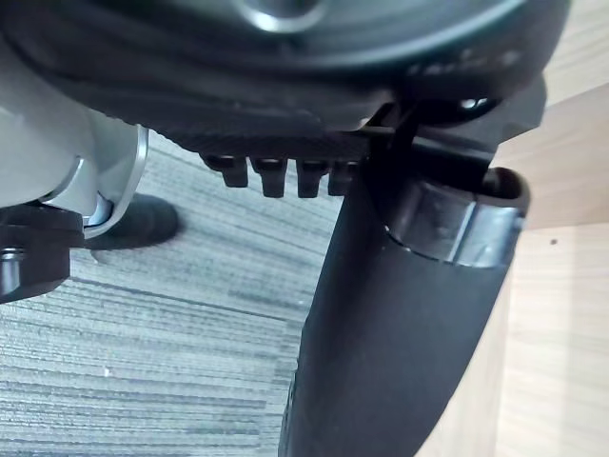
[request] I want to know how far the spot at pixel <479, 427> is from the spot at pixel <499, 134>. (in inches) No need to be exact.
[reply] 27 in.
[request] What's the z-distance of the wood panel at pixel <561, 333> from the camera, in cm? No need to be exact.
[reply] 52 cm.
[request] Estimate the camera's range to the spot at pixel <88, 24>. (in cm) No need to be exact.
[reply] 4 cm.
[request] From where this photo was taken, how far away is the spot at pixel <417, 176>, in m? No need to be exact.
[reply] 0.04 m.
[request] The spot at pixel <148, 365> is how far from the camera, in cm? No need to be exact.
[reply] 37 cm.
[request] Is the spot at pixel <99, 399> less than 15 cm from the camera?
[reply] No.
